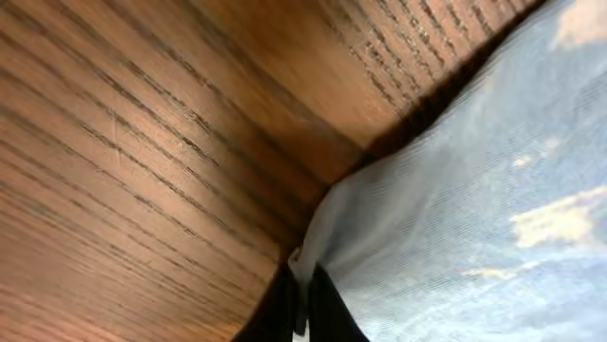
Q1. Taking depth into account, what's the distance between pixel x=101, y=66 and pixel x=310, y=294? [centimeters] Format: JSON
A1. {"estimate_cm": 7.5}

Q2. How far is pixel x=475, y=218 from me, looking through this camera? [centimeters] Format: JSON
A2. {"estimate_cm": 8.9}

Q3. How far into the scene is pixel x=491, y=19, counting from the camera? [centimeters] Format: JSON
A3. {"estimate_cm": 6.0}

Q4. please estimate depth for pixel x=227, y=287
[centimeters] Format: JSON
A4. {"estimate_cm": 9.8}

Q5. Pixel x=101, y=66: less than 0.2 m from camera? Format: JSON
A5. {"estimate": true}

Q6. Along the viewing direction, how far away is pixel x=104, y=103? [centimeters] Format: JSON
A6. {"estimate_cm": 6.7}

